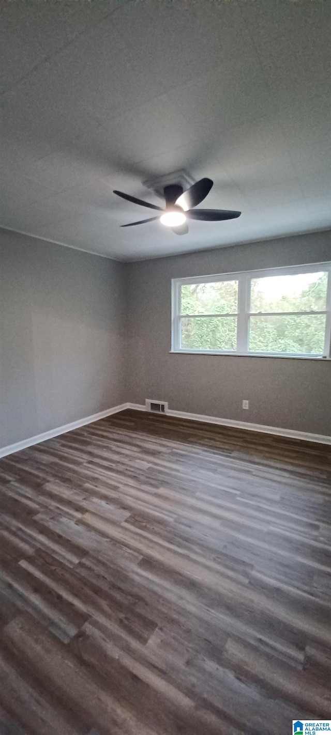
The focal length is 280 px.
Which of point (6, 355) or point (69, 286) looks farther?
point (69, 286)

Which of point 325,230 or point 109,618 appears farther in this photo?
point 325,230

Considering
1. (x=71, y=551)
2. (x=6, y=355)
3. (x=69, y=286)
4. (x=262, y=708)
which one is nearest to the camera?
(x=262, y=708)

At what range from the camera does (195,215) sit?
7.05 ft

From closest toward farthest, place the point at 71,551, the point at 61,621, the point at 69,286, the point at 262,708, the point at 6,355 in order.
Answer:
the point at 262,708, the point at 61,621, the point at 71,551, the point at 6,355, the point at 69,286

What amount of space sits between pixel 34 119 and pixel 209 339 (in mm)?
3155

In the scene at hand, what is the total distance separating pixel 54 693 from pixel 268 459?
2508mm

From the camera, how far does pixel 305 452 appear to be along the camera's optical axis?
10.5 ft

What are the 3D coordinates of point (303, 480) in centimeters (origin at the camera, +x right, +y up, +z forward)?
(128, -106, 264)

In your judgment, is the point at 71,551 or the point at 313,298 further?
the point at 313,298

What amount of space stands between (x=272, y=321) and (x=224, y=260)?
1062mm

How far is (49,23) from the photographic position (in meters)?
1.03

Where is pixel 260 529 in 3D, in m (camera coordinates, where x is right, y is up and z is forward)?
(0.68, -1.16, 2.03)

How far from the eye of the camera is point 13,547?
73.5 inches

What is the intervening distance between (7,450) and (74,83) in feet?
10.6

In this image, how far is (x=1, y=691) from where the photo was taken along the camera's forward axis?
1.13m

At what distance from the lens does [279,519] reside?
213 centimetres

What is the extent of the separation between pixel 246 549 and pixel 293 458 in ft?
4.93

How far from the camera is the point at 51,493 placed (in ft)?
8.04

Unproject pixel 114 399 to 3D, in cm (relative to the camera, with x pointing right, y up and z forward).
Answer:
(-86, -54, 480)

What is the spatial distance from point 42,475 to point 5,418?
2.94 feet

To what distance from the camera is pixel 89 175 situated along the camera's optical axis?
2012mm

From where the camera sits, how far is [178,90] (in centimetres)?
130
